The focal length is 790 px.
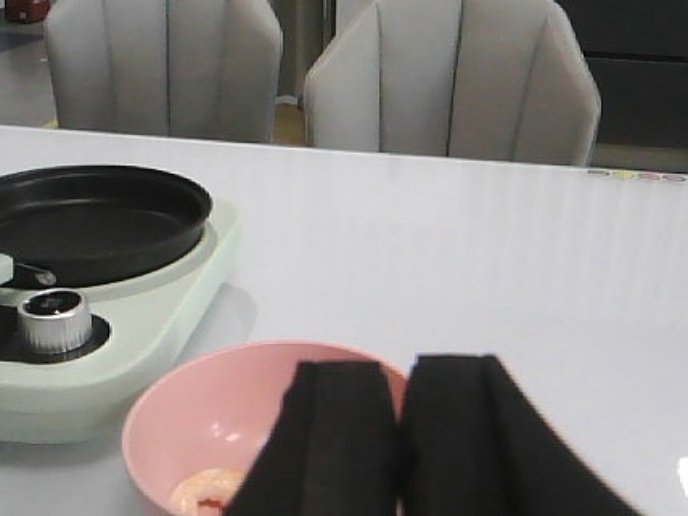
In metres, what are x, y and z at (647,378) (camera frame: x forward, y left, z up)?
(0.501, -0.191, -0.076)

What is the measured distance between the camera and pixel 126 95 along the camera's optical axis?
1761 millimetres

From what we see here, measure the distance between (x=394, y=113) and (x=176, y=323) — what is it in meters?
0.964

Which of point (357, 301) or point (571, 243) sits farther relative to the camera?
point (571, 243)

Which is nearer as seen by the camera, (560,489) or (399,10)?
(560,489)

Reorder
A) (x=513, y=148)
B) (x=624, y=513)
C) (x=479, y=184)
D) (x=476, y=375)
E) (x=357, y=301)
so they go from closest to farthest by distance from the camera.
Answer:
(x=624, y=513) → (x=476, y=375) → (x=357, y=301) → (x=479, y=184) → (x=513, y=148)

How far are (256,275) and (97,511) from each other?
0.829 feet

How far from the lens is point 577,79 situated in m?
1.194

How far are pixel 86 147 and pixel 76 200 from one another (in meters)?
0.332

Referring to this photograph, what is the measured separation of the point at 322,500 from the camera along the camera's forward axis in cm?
8.3

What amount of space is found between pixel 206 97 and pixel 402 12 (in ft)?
2.047

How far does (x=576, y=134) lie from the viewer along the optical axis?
3.923 ft

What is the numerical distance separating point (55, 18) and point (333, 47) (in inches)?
26.94

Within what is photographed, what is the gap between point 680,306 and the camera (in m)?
0.592

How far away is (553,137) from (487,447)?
1193 mm

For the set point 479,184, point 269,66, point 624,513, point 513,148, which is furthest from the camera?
point 269,66

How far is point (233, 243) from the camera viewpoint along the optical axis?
545mm

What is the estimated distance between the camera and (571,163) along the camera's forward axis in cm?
120.3

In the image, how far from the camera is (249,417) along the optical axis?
396 millimetres

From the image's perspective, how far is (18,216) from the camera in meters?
0.549

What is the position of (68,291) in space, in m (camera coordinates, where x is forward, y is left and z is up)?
(0.406, 0.137, -0.016)

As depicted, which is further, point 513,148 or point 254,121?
point 254,121

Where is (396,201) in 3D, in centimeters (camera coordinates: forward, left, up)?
(77.2, -5.1, 5.5)
